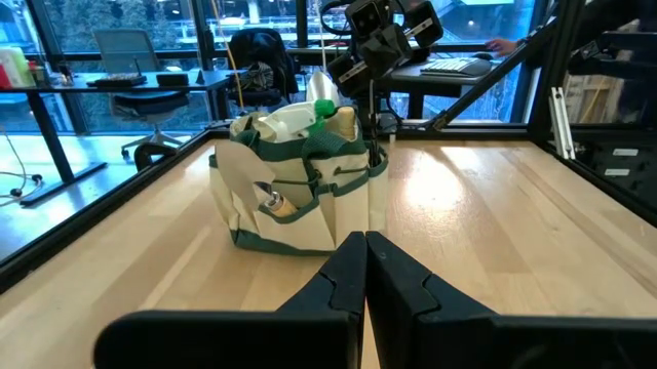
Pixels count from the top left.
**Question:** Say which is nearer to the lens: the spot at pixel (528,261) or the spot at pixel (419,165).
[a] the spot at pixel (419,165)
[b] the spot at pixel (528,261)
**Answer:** b

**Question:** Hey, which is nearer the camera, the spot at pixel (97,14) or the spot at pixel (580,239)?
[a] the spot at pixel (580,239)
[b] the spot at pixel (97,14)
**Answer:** a

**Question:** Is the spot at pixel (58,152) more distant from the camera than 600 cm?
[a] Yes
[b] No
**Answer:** b

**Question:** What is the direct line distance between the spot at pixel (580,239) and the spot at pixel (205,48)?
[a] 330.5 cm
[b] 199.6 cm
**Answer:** a

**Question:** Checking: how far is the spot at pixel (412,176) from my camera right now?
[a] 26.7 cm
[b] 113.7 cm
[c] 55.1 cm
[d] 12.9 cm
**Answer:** c

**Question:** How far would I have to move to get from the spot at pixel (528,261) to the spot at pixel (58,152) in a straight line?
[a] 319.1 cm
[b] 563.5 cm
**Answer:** a

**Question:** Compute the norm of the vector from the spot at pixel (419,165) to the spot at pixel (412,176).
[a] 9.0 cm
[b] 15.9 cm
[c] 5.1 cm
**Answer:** c

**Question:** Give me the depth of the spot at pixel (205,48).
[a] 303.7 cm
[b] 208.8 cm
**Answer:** a

